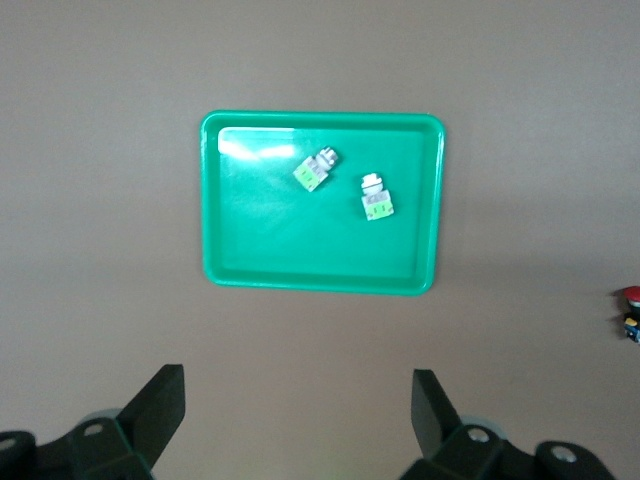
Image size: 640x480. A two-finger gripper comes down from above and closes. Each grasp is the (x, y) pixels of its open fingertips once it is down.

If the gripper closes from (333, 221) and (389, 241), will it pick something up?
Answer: No

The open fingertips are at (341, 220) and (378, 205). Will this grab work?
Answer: No

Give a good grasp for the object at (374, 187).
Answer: [[355, 201], [393, 188]]

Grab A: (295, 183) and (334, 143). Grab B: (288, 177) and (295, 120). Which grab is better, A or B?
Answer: A

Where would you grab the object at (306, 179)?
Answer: [[304, 152], [331, 181]]

